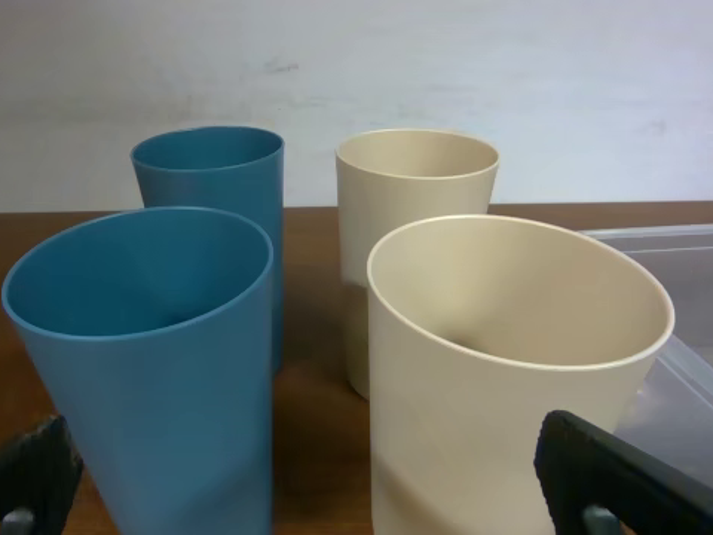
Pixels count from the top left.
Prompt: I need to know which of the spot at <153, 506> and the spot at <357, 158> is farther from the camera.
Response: The spot at <357, 158>

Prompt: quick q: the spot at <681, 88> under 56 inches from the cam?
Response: Yes

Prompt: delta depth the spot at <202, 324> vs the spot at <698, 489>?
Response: 2.5 inches

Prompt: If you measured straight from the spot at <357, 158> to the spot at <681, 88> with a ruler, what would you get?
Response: 19.5 inches

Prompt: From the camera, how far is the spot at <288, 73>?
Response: 21.4 inches

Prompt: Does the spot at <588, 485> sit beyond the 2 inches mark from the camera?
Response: Yes

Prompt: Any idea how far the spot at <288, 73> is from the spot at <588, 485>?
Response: 21.3 inches

